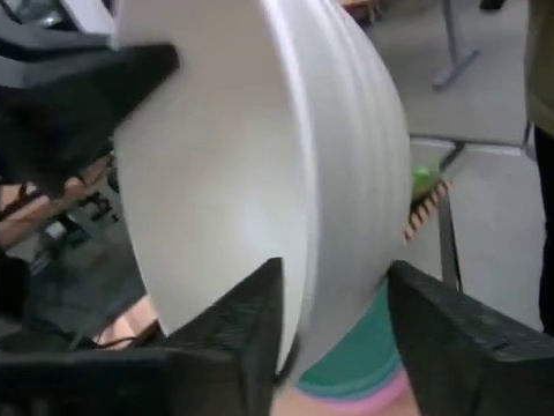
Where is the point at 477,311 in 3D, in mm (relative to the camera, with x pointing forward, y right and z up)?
(70, 39, -20)

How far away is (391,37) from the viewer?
10.998ft

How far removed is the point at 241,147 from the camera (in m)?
0.174

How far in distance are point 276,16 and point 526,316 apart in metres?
1.515

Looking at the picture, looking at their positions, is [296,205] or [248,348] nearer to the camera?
[248,348]

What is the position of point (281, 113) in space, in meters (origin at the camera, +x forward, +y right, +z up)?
(0.158, 0.002, 0.040)

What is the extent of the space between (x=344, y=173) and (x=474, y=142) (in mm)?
2228

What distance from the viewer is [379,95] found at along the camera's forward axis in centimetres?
10.0

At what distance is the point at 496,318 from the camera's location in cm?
6.6

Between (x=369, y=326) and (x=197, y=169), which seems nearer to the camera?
(x=197, y=169)

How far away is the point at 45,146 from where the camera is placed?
0.535 feet

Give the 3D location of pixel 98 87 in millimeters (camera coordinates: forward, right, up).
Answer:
(165, -76, 51)

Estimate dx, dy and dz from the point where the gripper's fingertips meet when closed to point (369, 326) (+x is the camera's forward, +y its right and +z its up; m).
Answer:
(0.276, 0.080, -0.104)

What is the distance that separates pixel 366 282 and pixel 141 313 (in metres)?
0.679

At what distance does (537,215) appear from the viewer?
154.3cm

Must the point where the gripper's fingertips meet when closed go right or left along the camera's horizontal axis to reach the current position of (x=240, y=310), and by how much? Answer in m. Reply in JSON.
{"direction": "left", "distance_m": 0.025}

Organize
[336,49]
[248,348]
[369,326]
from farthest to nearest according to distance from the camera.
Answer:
[369,326] → [336,49] → [248,348]

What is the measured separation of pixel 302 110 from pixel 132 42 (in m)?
0.126

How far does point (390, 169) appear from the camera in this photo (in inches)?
4.02

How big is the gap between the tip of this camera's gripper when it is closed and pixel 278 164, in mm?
70

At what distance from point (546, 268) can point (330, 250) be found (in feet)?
3.456

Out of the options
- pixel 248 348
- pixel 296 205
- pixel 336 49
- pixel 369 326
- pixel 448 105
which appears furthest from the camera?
pixel 448 105

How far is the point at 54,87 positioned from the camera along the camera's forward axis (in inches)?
6.25

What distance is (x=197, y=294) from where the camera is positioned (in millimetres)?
175

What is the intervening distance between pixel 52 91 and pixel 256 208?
0.097 meters

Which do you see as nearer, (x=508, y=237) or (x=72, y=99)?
(x=72, y=99)

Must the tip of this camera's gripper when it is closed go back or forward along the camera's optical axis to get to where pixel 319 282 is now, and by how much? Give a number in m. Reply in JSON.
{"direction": "back", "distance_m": 0.026}
